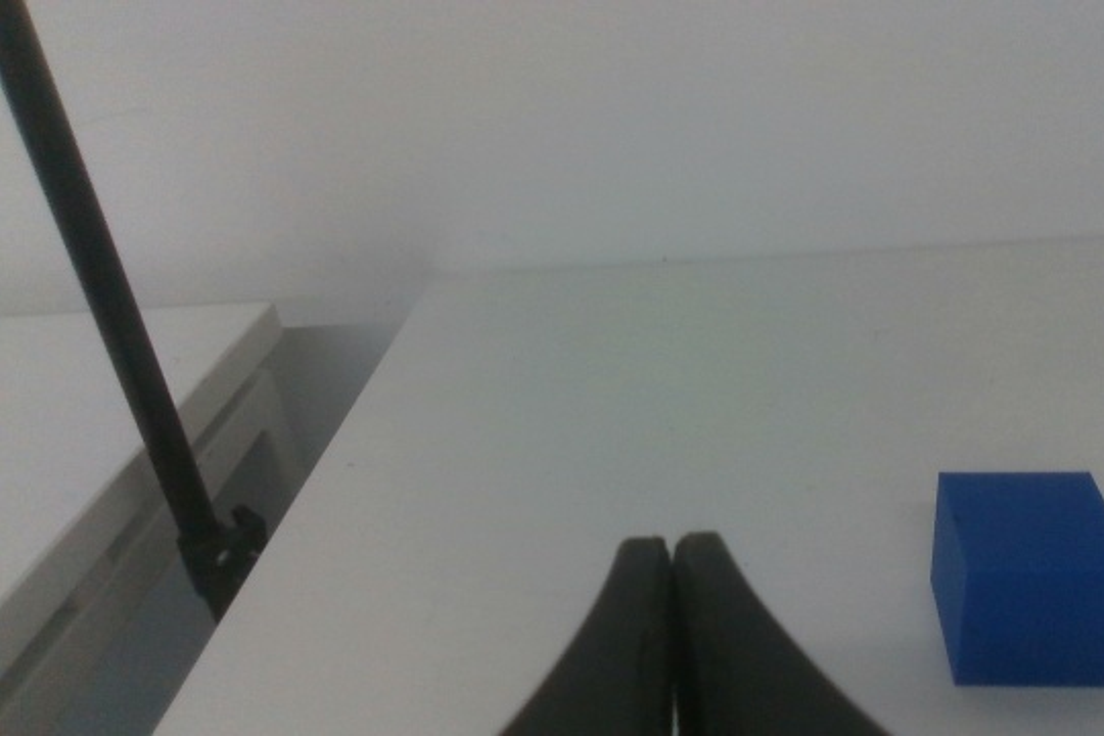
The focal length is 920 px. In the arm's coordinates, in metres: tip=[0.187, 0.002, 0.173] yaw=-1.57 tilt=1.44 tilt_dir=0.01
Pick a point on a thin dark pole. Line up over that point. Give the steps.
Thin dark pole: pixel (111, 307)
Where the gripper would land: below the picture
Error right in the picture ≈ -0.243 m
Error up in the picture ≈ 0.278 m
Picture right, in the arm's axes = (cos(yaw), sin(yaw)) = (cos(-1.57), sin(-1.57)) = (0.001, -1.000)
Picture up, in the arm's axes = (-sin(yaw), cos(yaw)) = (1.000, 0.001)
Move = error right × picture right + error up × picture up = -0.243 × (0.001, -1.000) + 0.278 × (1.000, 0.001) = (0.278, 0.243) m
Goal = tip + move = (0.187, 0.002) + (0.278, 0.243) = (0.465, 0.245) m
Length of the move = √(0.278² + 0.243²) = 0.369 m
Lined up before moving (within 0.02 m)? 0.369 ≥ 0.02, so no
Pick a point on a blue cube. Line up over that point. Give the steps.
Blue cube: pixel (1031, 579)
Where the gripper would land: below the picture
Error right in the picture ≈ 0.104 m
Error up in the picture ≈ 0.126 m
Picture right, in the arm's axes = (cos(yaw), sin(yaw)) = (cos(-1.57), sin(-1.57)) = (0.001, -1.000)
Picture up, in the arm's axes = (-sin(yaw), cos(yaw)) = (1.000, 0.001)
Move = error right × picture right + error up × picture up = 0.104 × (0.001, -1.000) + 0.126 × (1.000, 0.001) = (0.126, -0.104) m
Goal = tip + move = (0.187, 0.002) + (0.126, -0.104) = (0.313, -0.102) m
Length of the move = √(0.126² + (-0.104)²) = 0.163 m
Lined up before moving (within 0.02 m)? 0.163 ≥ 0.02, so no
